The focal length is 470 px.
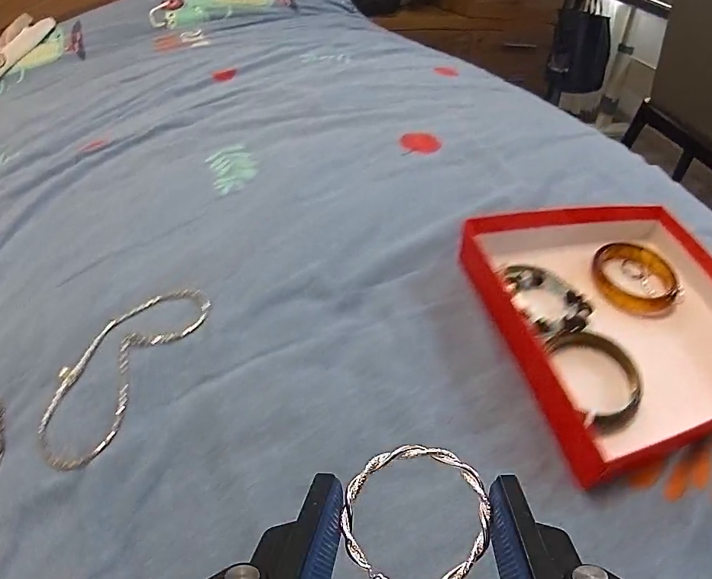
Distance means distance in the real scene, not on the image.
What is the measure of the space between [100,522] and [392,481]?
6.49 inches

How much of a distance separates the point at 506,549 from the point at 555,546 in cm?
1.4

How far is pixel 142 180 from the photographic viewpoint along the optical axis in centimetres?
45.2

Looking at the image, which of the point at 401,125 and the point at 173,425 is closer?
the point at 173,425

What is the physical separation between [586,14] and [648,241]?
148.4 centimetres

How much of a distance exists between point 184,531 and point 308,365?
120mm

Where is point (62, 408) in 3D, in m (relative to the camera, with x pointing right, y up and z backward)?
(-0.194, -0.067, -0.256)

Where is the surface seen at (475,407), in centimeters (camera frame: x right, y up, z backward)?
(6.8, -6.7, -25.6)

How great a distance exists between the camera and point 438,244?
14.38 inches

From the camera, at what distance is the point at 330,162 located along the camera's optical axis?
464mm

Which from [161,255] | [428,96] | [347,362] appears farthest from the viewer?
[428,96]

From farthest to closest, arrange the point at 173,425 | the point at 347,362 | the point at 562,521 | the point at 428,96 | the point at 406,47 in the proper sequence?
the point at 406,47 → the point at 428,96 → the point at 347,362 → the point at 173,425 → the point at 562,521

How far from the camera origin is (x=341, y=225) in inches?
15.10

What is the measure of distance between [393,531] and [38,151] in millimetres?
668

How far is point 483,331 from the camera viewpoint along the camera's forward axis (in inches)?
11.76

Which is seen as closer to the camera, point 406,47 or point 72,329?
point 72,329

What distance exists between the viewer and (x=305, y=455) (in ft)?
0.77

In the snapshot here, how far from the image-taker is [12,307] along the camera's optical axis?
324 millimetres

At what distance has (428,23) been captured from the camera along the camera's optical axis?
1.46 metres

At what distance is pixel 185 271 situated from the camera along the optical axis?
34.2 centimetres

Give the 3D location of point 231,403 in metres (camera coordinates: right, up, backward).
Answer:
(-0.073, -0.063, -0.258)

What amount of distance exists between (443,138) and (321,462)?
0.40 meters
